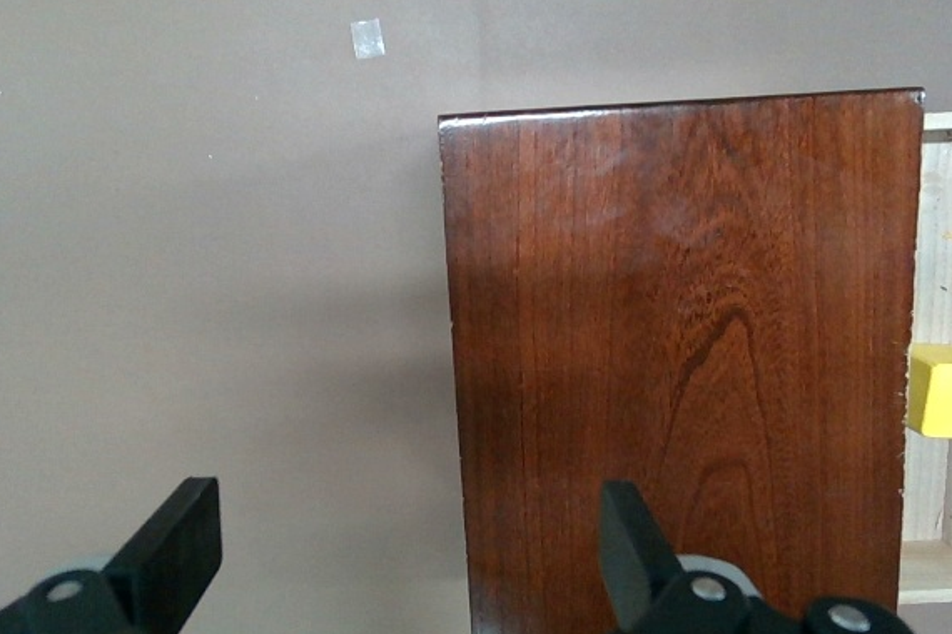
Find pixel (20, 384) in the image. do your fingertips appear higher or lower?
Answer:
lower
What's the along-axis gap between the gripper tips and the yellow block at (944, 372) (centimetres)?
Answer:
24
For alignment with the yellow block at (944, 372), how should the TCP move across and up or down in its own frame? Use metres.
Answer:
0.32 to the right; 0.04 down
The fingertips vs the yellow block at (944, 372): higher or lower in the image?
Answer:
lower
